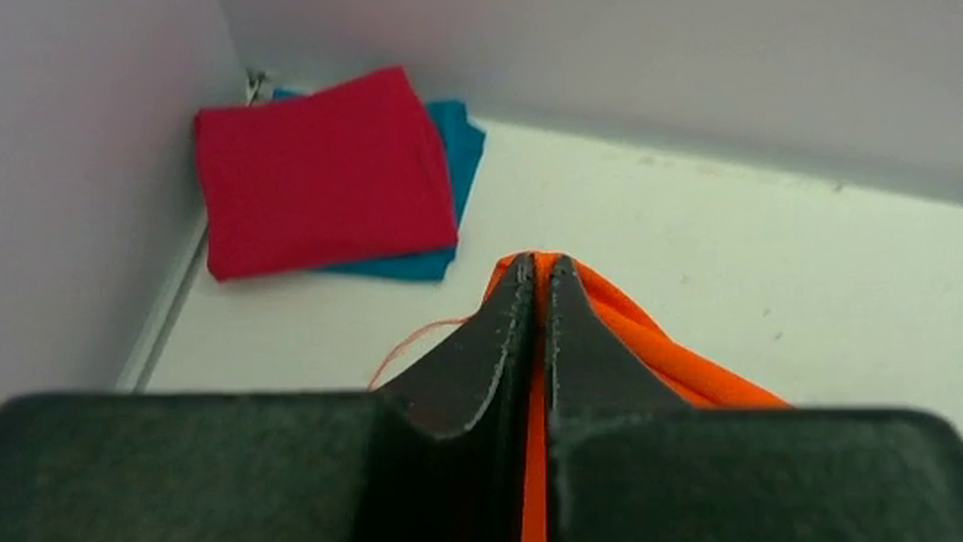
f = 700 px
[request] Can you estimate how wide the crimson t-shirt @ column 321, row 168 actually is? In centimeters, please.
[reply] ~22.5 cm
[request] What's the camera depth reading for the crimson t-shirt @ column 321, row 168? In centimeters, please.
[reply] ~67.2 cm
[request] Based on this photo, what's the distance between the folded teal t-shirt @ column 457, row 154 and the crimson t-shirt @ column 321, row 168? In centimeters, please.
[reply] ~14.3 cm
